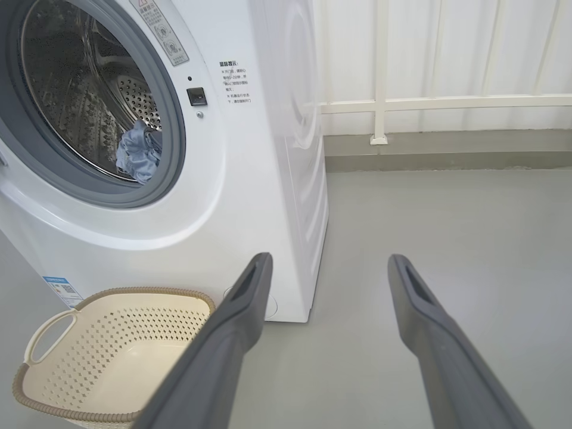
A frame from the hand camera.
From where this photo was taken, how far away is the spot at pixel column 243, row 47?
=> It's roughly 31.6 centimetres from the lens.
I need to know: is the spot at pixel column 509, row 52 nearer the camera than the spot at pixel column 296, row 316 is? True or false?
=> False
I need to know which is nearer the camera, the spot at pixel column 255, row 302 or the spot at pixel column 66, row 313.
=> The spot at pixel column 255, row 302, I think.
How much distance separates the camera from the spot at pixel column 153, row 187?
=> 47.6 centimetres from the camera.
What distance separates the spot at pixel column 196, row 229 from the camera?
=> The spot at pixel column 196, row 229 sits about 48.4 centimetres away.
